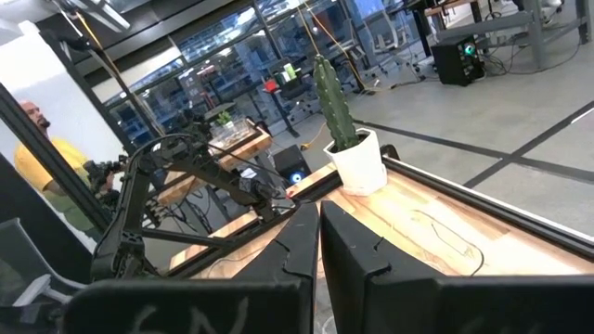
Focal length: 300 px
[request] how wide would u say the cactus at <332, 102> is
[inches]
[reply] 2.4
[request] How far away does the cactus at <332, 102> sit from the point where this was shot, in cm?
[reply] 73.2
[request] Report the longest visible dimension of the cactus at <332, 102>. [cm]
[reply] 23.8
